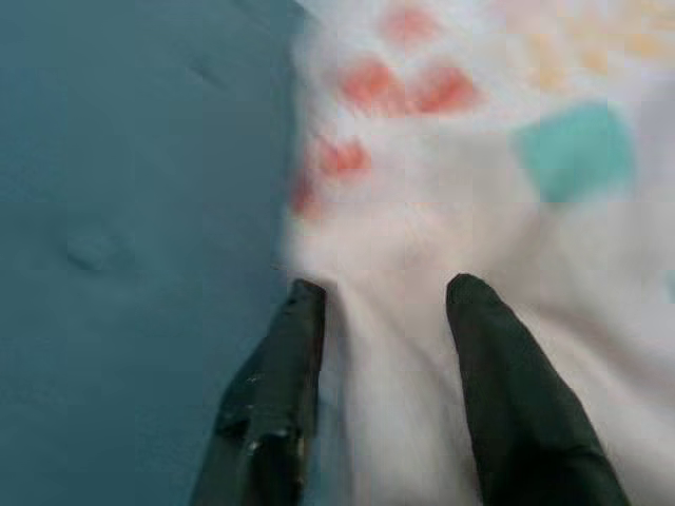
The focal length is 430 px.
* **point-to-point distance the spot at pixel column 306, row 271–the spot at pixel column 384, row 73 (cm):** 7.3
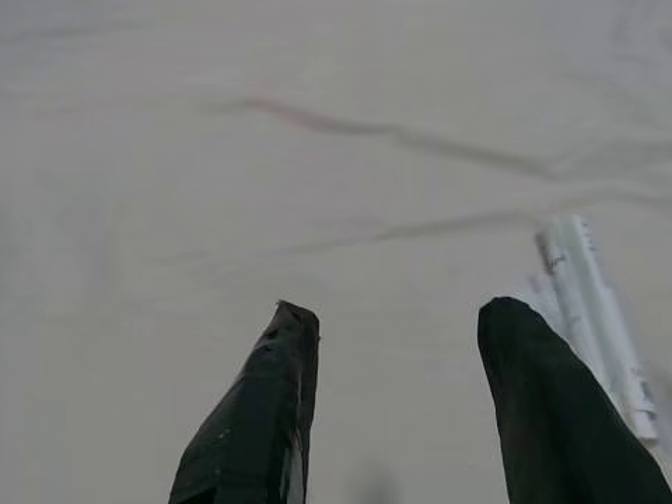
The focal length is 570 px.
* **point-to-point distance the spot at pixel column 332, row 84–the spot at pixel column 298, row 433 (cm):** 42.1
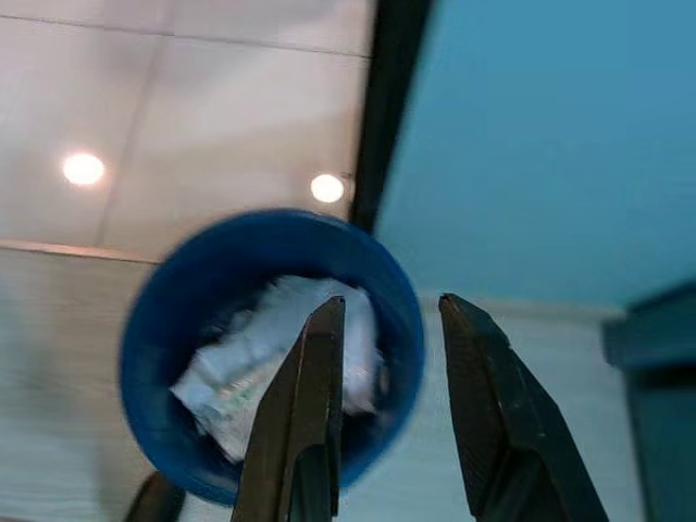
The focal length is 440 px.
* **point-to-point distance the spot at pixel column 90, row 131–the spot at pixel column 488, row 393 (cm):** 91.1
